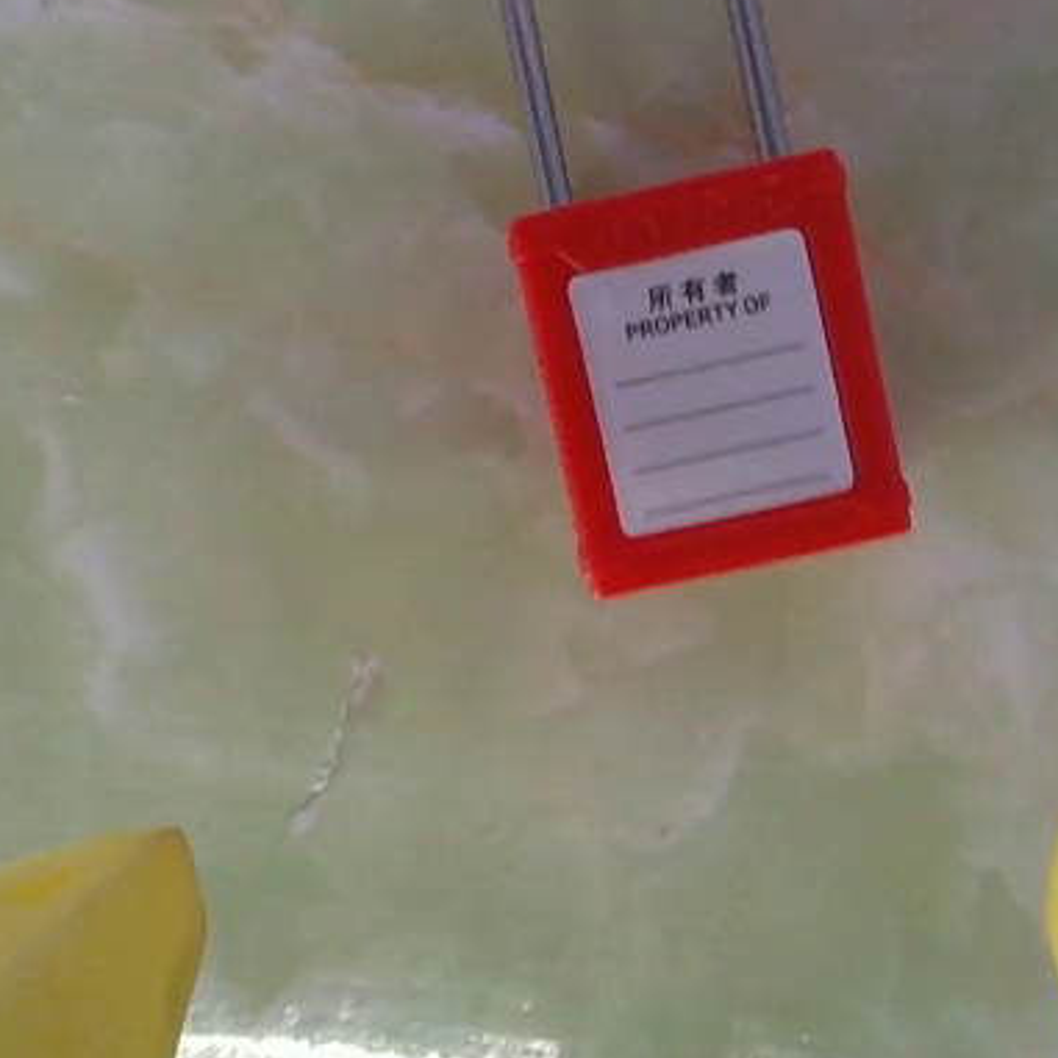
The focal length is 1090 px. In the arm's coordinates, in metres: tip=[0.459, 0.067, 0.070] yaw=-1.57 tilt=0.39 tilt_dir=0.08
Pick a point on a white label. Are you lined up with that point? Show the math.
White label: pixel (701, 340)
Going straight down, the gripper lands at: (633, 698)
Gap right in the picture ≈ 0.009 m
Gap up in the picture ≈ 0.047 m
Picture right, in the arm's axes = (cos(yaw), sin(yaw)) = (cos(-1.57), sin(-1.57)) = (0.001, -1.000)
Picture up, in the arm's axes = (-sin(yaw), cos(yaw)) = (1.000, 0.001)
Move = gap right × picture right + gap up × picture up = 0.009 × (0.001, -1.000) + 0.047 × (1.000, 0.001) = (0.047, -0.009) m
Goal = tip + move = (0.459, 0.067) + (0.047, -0.009) = (0.506, 0.058) m
Length of the move = √(0.047² + (-0.009)²) = 0.048 m
Lined up (within 0.02 m)? 0.048 ≥ 0.02, so no
